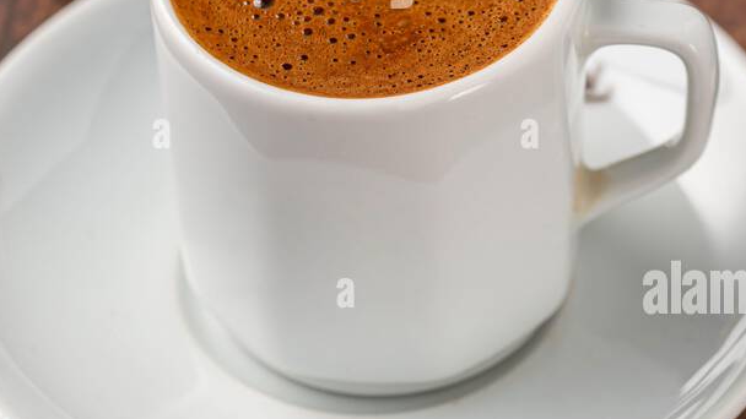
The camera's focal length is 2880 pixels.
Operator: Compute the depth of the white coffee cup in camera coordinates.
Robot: 0.358 m
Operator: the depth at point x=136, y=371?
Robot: 0.387 m
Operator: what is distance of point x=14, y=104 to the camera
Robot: 0.412 m
